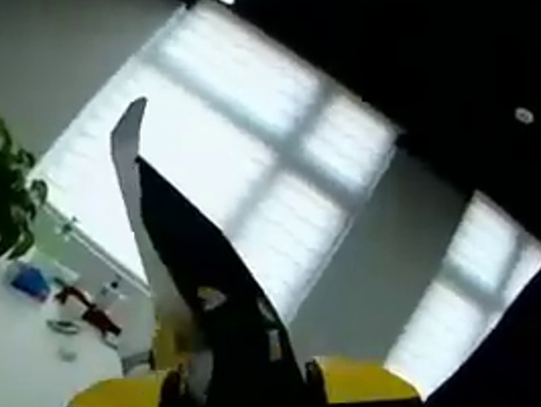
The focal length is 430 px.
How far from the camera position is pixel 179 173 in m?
2.523

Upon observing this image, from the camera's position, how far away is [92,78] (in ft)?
8.165

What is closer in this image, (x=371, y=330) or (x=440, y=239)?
(x=371, y=330)

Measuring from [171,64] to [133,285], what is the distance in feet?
4.700

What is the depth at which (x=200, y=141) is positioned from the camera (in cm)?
258.6

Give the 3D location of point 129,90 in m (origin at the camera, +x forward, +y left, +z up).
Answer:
(2.565, 0.900, 0.714)

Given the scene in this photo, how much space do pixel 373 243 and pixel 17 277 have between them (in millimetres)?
2061

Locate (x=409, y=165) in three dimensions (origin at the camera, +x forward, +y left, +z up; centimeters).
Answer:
(279.6, -94.6, 24.2)

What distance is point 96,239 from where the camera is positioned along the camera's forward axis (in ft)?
7.731

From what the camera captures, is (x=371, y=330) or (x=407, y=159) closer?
(x=371, y=330)

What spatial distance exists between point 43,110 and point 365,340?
2439 millimetres

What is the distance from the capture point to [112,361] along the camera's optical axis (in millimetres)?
1166

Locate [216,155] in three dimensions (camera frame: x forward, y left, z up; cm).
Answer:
(258.7, 32.8, 29.0)

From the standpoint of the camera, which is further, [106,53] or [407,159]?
[407,159]

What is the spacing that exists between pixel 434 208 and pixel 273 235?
3.674 ft

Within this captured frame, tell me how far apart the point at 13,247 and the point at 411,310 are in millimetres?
2322

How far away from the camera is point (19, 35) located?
2.405 metres

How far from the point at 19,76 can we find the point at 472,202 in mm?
3228

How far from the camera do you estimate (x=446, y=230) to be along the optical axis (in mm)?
2747

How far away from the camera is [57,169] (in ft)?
7.793

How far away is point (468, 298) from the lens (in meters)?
2.677
